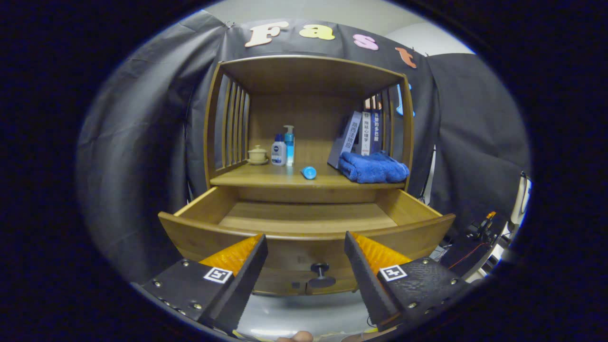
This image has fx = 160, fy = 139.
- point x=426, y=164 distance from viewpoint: 88.8 cm.
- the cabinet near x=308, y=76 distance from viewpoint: 42.6 cm.
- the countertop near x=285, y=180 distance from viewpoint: 38.5 cm.
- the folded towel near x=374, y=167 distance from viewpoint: 36.1 cm.
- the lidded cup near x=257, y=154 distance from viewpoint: 58.8 cm.
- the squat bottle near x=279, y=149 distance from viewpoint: 59.1 cm.
